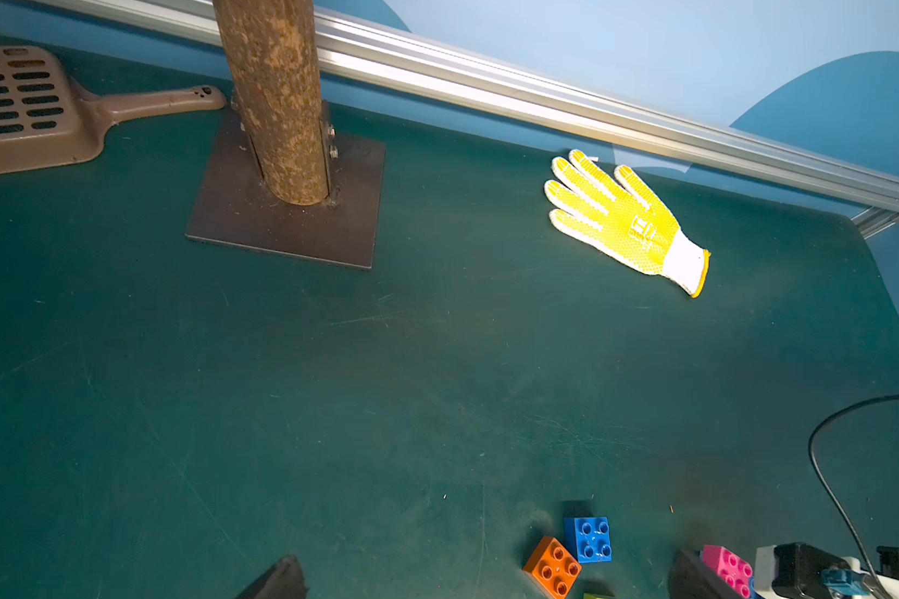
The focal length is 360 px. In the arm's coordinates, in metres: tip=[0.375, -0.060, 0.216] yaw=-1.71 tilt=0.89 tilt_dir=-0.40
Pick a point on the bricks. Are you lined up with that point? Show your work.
Bricks: at (553, 569)
Where the gripper would land if lowered vertically: (406, 515)
Error right in the image ≈ 0.112 m
Error up in the image ≈ -0.036 m
Image right, in the arm's axes = (cos(yaw), sin(yaw)) = (cos(-1.71), sin(-1.71)) = (-0.139, -0.990)
Image up, in the arm's axes = (-sin(yaw), cos(yaw)) = (0.990, -0.139)
Move = error right × image right + error up × image up = 0.112 × (-0.139, -0.990) + (-0.036) × (0.990, -0.139) = (-0.051, -0.106) m
Target = tip + move = (0.375, -0.060) + (-0.051, -0.106) = (0.324, -0.166) m
Distance to move = √((-0.051)² + (-0.106)²) = 0.118 m
Lined up (within 0.02 m)? 0.118 ≥ 0.02, so no
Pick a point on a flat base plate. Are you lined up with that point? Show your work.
Flat base plate: at (287, 223)
Where the gripper would land if lowered vertically: (406, 515)
Error right in the image ≈ -0.121 m
Error up in the image ≈ 0.221 m
Image right, in the arm's axes = (cos(yaw), sin(yaw)) = (cos(-1.71), sin(-1.71)) = (-0.139, -0.990)
Image up, in the arm's axes = (-sin(yaw), cos(yaw)) = (0.990, -0.139)
Move = error right × image right + error up × image up = -0.121 × (-0.139, -0.990) + 0.221 × (0.990, -0.139) = (0.236, 0.089) m
Target = tip + move = (0.375, -0.060) + (0.236, 0.089) = (0.611, 0.029) m
Distance to move = √(0.236² + 0.089²) = 0.252 m
Lined up (within 0.02 m)? 0.252 ≥ 0.02, so no
